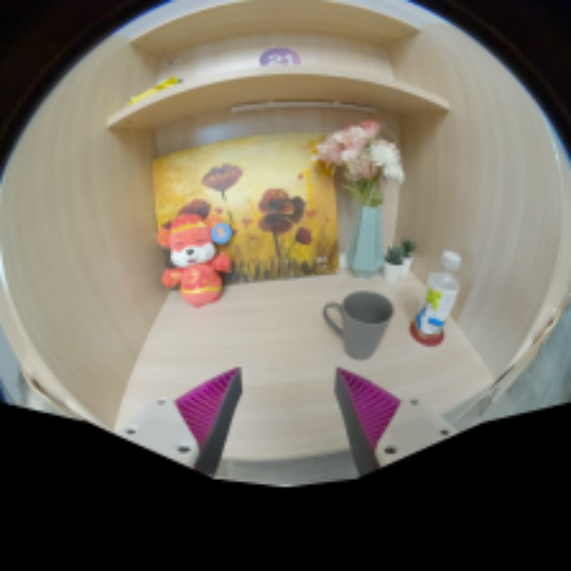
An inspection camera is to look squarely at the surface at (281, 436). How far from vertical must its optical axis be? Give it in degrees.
0°
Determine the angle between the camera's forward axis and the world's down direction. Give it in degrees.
57°
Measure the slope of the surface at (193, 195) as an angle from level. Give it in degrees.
77°
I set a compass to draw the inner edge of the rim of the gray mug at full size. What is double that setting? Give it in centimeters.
8.2 centimetres
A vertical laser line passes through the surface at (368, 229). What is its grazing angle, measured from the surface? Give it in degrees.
8°
